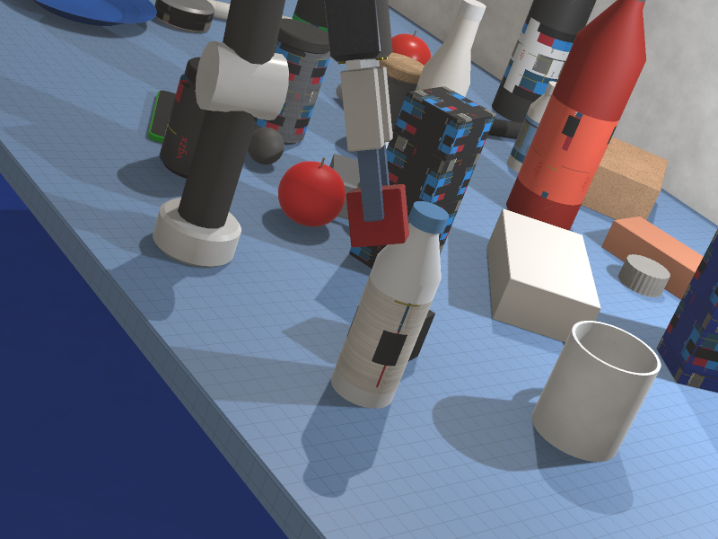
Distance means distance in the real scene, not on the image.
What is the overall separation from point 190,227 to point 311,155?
1.235 ft

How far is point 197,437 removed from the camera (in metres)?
2.457

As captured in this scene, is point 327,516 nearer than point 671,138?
Yes

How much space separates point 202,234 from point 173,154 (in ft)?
0.645

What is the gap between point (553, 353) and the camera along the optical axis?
1.200 meters

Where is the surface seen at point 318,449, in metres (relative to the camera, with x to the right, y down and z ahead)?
(-0.032, 0.140, 0.926)

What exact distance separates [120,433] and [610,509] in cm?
156.3

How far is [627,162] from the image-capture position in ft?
5.378

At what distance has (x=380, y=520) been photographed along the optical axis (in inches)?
34.41

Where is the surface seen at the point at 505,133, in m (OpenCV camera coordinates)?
(0.214, -0.199, 1.746)

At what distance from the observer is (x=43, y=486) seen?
2179 mm

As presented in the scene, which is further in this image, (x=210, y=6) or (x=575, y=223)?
(x=210, y=6)

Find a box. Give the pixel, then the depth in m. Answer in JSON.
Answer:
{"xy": [626, 181], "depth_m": 1.584}

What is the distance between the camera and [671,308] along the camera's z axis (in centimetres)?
140.1

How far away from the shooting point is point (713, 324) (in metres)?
1.200

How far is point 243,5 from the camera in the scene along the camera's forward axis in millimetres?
1038

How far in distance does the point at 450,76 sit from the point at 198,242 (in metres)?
0.451
